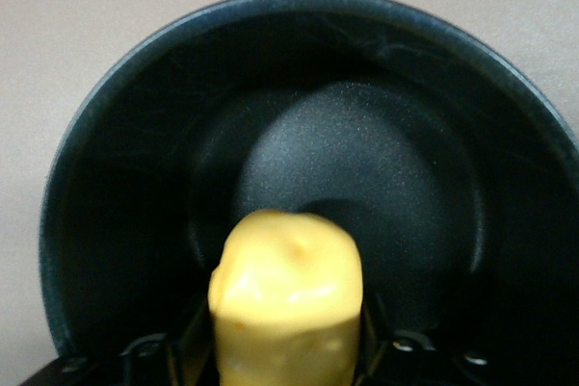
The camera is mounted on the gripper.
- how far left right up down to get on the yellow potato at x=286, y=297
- Slide 0.2 cm right and 2.1 cm up.
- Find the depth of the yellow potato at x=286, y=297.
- About 12.8 cm.
